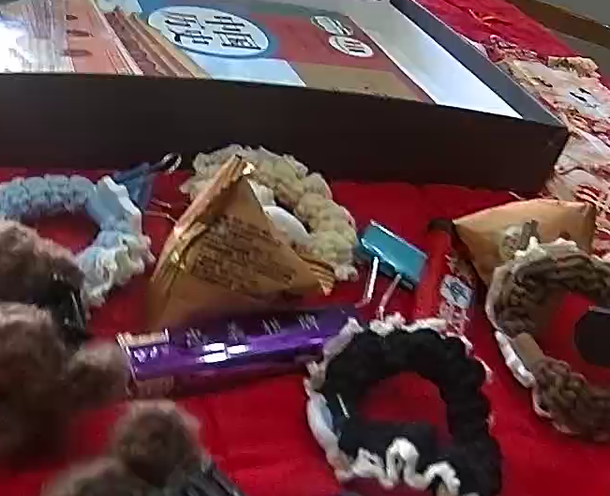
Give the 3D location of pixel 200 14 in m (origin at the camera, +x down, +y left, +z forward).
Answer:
(-0.149, 0.061, 0.422)

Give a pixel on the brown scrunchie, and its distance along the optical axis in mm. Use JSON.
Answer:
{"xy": [555, 336], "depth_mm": 271}

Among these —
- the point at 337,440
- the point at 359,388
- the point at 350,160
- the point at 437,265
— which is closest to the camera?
the point at 337,440

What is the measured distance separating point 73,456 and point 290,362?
0.071m

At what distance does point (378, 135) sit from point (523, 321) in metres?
0.106

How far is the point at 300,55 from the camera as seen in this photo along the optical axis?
0.410m

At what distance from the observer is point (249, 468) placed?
173mm

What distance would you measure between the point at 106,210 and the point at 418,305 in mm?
113

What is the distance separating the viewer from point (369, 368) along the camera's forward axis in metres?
0.200

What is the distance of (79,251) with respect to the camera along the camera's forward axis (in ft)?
0.731

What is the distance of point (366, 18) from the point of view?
49.8 cm

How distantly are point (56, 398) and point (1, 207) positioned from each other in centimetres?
9.5

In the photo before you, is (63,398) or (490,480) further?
(490,480)

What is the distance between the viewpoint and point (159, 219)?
0.253 m

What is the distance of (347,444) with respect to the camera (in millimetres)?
173

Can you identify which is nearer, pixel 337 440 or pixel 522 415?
pixel 337 440

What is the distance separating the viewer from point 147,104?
25.8 centimetres

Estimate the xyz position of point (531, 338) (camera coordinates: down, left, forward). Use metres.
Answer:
(0.032, -0.087, 0.255)
